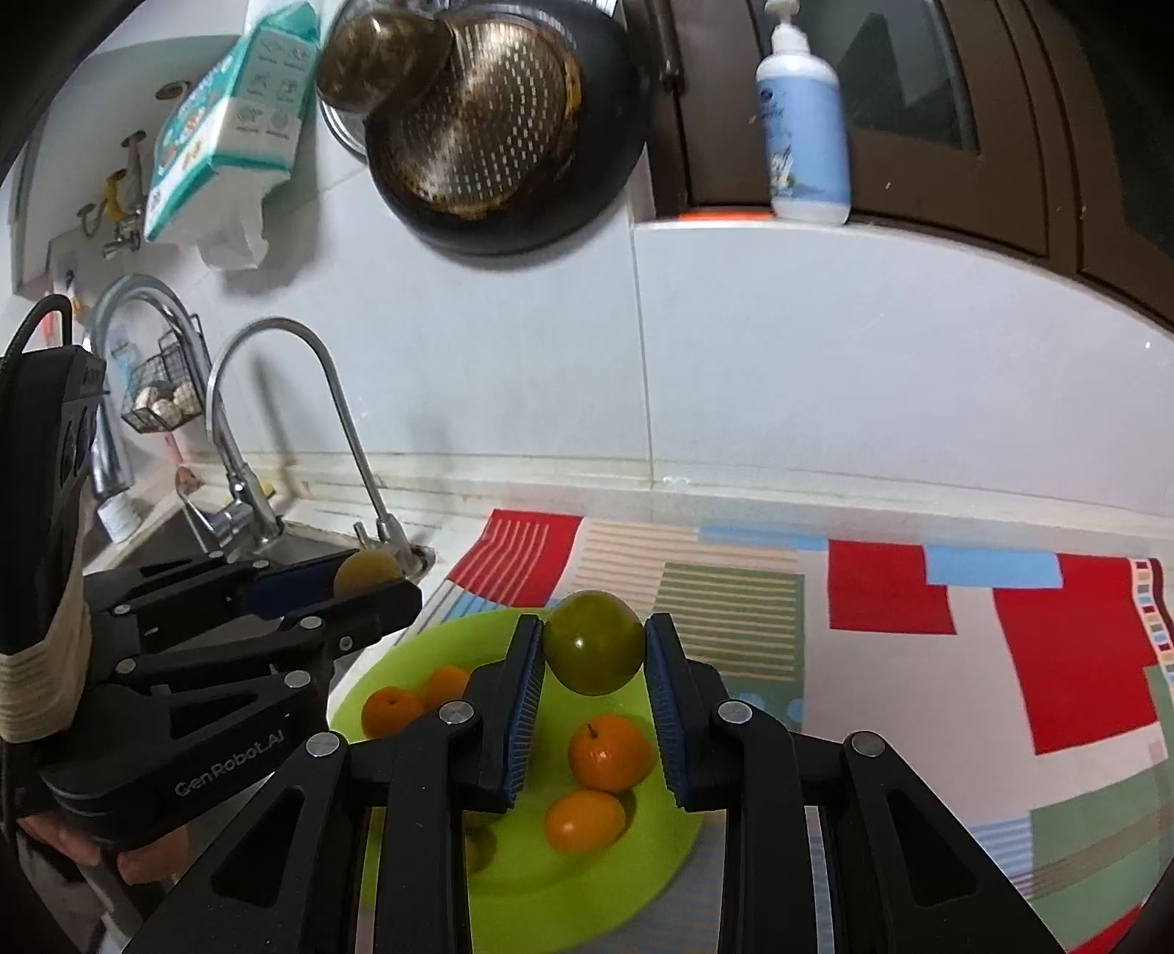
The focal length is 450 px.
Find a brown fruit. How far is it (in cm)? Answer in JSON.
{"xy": [367, 569], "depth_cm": 15.5}
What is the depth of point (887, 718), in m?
0.203
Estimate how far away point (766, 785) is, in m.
0.058
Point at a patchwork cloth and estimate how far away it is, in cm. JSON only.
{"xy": [902, 609], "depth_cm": 26.4}
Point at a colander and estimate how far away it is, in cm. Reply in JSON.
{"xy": [499, 125], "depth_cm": 20.4}
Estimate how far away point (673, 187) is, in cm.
29.1
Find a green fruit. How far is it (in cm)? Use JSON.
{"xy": [593, 642], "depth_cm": 10.8}
